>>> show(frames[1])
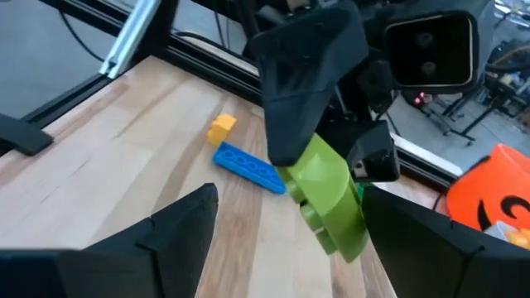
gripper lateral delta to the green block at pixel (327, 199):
right: 1 cm
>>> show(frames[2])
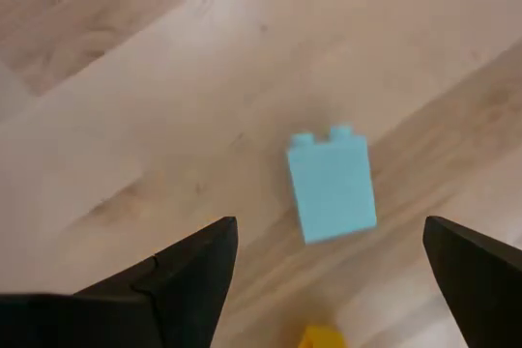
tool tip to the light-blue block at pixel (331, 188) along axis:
2 cm
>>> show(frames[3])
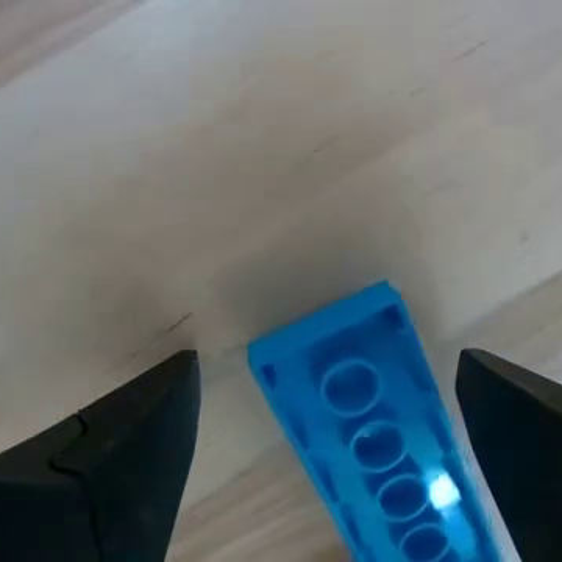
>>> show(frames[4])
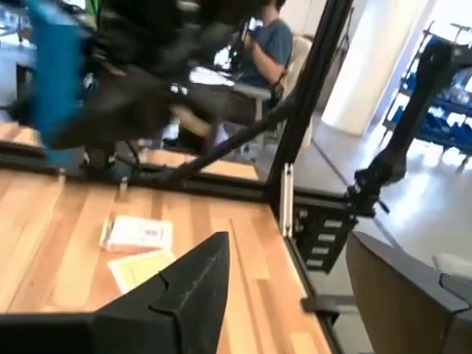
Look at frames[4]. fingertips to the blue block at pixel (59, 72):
left: 13 cm / up: 5 cm / forward: 11 cm
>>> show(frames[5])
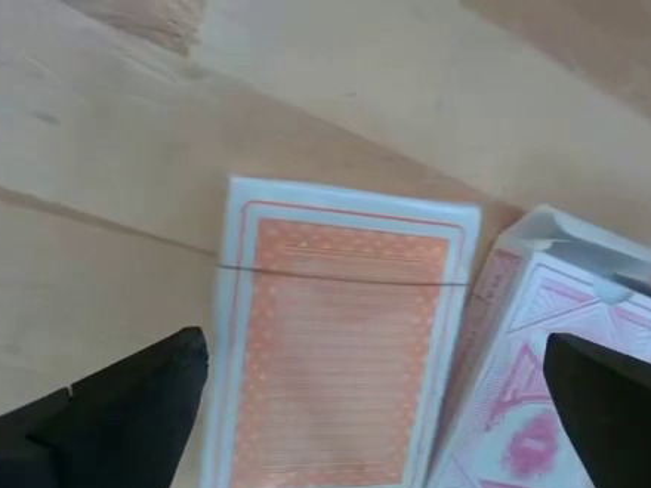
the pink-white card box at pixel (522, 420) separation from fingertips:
7 cm
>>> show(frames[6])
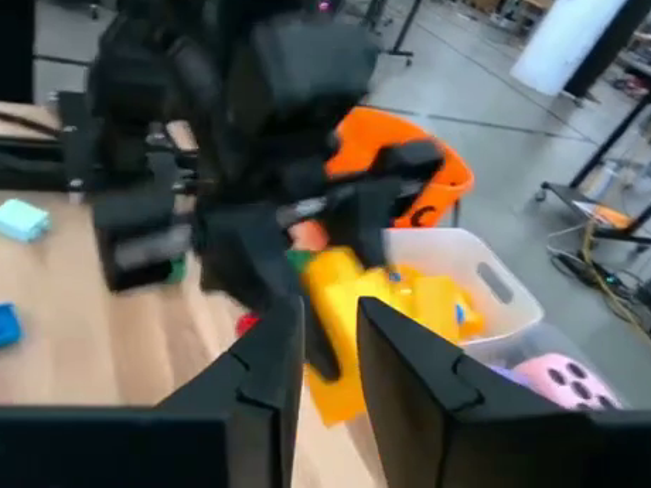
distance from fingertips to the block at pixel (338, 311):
9 cm
